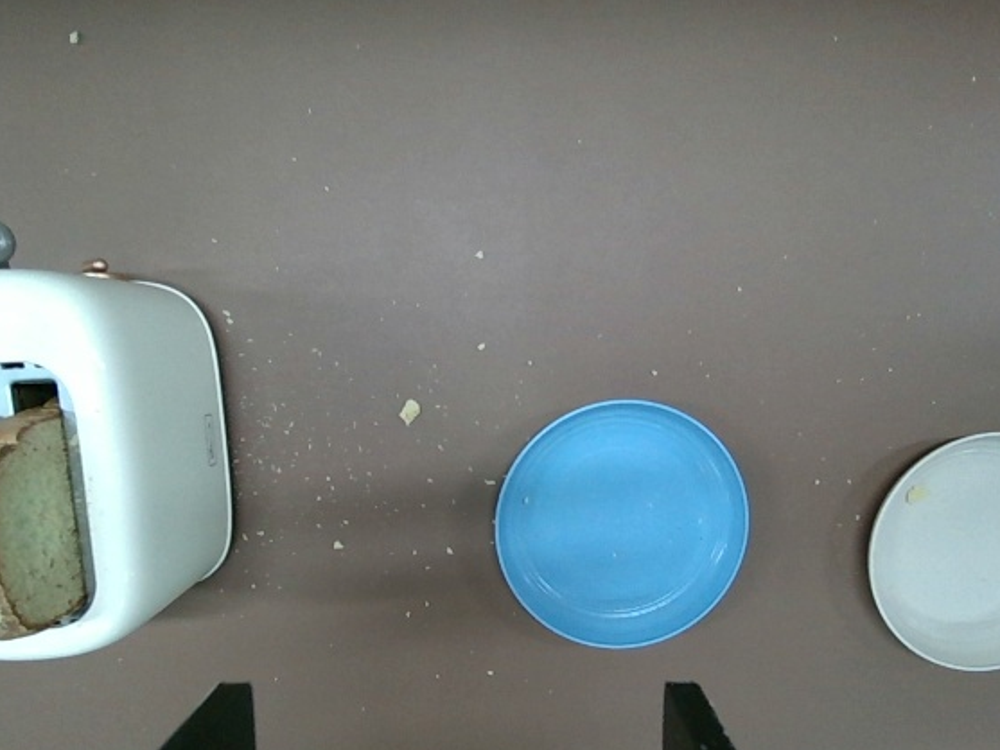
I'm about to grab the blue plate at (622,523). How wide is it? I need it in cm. 20.0 centimeters or so.
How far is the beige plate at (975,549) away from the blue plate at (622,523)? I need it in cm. About 29.7 centimeters apart.
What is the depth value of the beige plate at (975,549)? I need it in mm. Somewhere near 570 millimeters.
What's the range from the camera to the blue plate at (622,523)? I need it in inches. Roughly 21.9 inches.
